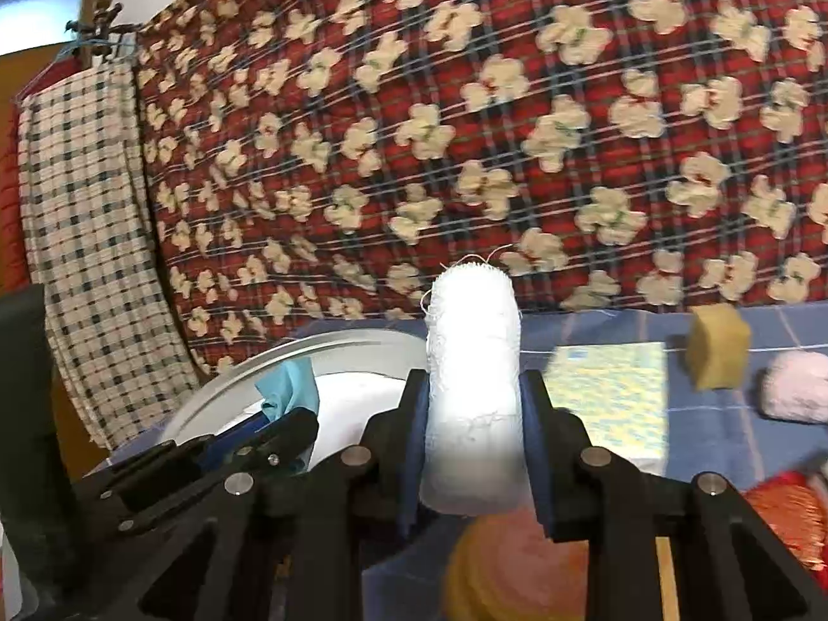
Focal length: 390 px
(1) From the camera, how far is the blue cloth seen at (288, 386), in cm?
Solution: 17.6 centimetres.
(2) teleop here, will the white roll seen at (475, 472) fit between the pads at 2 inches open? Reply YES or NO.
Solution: YES.
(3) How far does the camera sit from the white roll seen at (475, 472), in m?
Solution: Its depth is about 0.096 metres.
